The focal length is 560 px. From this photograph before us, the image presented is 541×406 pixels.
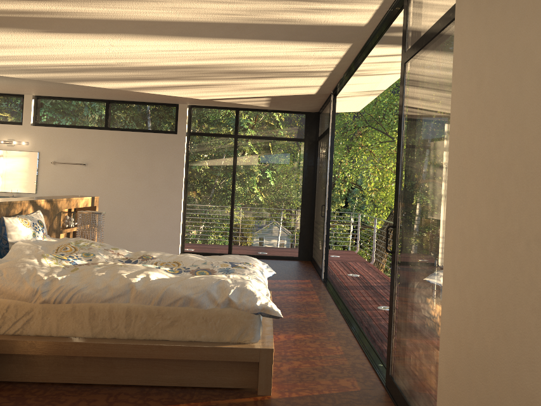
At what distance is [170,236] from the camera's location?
9.24 metres

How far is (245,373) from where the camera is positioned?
3338 millimetres

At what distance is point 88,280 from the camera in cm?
344

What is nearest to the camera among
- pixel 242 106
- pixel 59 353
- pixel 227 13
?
pixel 59 353

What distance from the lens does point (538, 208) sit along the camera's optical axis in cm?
153

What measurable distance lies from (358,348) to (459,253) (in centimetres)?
232

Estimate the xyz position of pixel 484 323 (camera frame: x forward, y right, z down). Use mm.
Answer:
(1880, 725, 411)

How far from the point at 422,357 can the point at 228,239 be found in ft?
22.3

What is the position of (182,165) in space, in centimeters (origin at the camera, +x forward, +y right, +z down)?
(921, -144, -61)

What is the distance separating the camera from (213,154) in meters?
9.32

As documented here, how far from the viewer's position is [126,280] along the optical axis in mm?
3441

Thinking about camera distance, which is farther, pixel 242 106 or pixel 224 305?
pixel 242 106

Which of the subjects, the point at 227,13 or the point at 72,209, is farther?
the point at 72,209

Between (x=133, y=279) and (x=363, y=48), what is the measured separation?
287 cm

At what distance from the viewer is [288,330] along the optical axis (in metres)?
4.73

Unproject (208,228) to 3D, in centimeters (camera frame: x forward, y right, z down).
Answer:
(935, -103, 43)

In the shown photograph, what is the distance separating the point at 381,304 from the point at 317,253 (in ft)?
7.81

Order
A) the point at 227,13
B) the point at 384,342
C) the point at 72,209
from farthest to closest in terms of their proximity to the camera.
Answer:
the point at 72,209 → the point at 384,342 → the point at 227,13

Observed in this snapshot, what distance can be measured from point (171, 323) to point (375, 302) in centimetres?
325

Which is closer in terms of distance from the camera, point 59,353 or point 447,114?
point 447,114

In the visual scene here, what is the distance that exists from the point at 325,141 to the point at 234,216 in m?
2.25

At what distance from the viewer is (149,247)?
30.3ft

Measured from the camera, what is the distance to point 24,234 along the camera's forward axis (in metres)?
4.35
